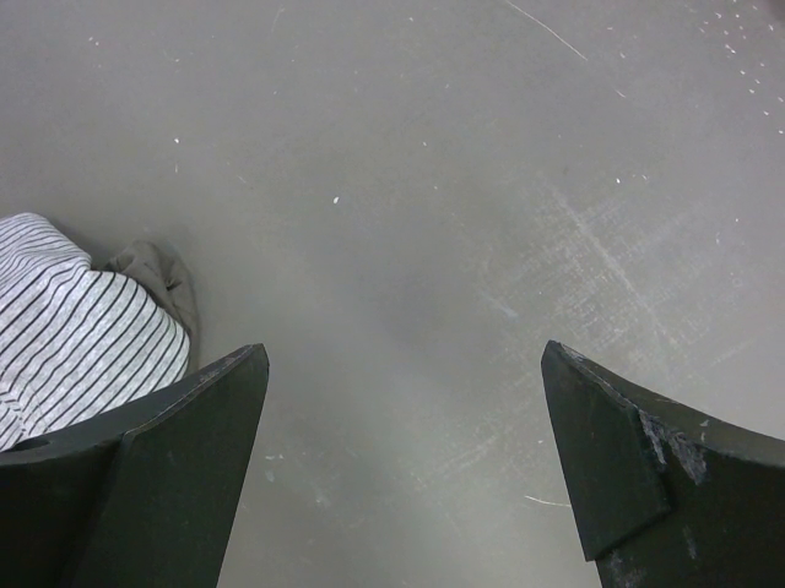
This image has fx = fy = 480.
Which way to the striped grey cloth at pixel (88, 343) from the tool tip, left or right?
Answer:
left
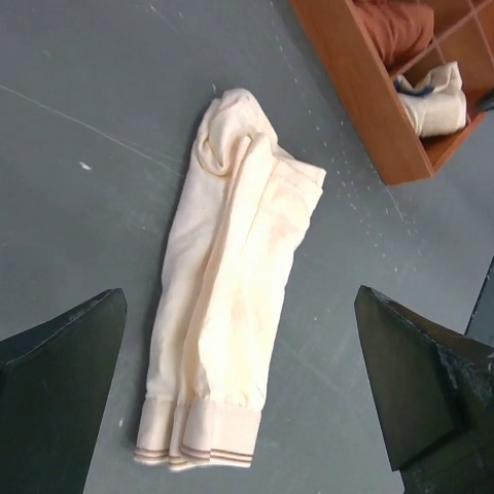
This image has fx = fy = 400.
Which way to the orange cloth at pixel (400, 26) from the tool tip, left or right?
Answer:
right
